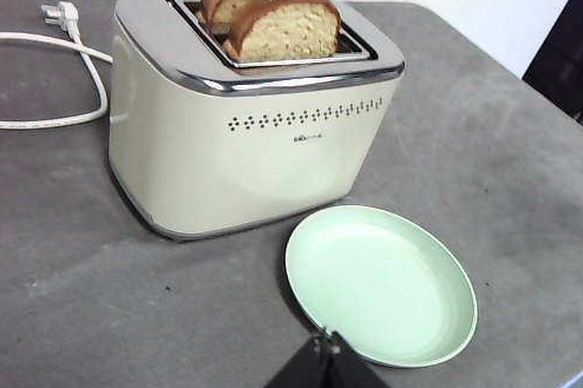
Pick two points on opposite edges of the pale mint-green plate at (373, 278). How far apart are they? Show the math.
Physical span: about 19.9 cm
Edge pixels: (296, 229), (468, 341)
Span in the image = sqrt((468 - 296)^2 + (341 - 229)^2) = 205 px
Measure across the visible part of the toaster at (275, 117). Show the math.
Physical span: about 24.9 cm
Edge pixels: (111, 111), (380, 121)
Span in the image = sqrt((380 - 111)^2 + (121 - 111)^2) = 269 px
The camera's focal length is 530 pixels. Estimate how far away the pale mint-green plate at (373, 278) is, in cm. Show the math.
Distance = focal length * physical span / span in the image = 530 * 19.9 / 205 = 51.4 cm
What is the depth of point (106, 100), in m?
0.61
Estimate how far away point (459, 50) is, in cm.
108.4
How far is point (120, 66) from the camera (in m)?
0.44
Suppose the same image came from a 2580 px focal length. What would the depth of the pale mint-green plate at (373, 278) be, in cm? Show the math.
Distance = focal length * physical span / span in the image = 2580 * 19.9 / 205 = 250.4 cm
